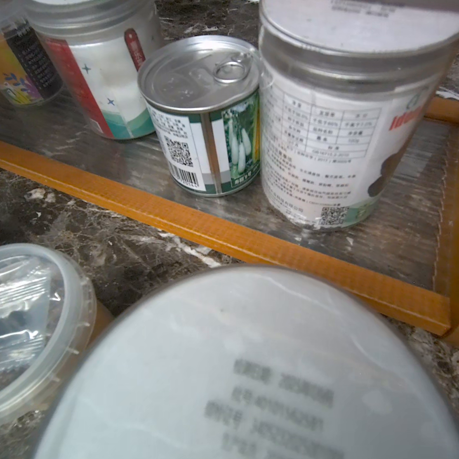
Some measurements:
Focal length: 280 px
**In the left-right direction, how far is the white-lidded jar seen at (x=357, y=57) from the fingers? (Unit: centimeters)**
right: 3.8 cm

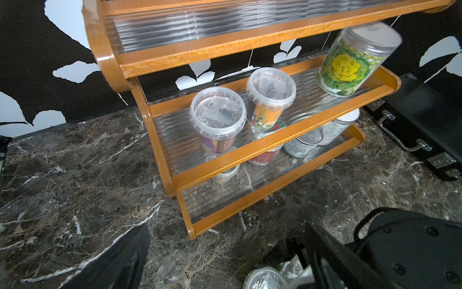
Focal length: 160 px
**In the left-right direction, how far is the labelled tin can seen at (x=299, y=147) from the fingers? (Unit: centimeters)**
right: 16.6 cm

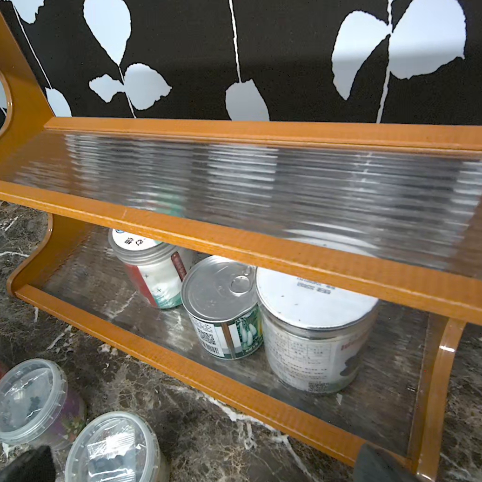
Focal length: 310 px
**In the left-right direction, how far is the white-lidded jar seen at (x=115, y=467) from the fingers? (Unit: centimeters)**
left: 6.3 cm

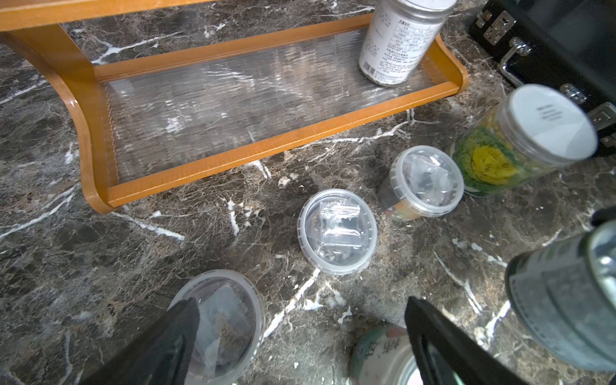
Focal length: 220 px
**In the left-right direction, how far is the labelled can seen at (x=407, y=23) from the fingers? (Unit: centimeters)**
right: 11.4 cm

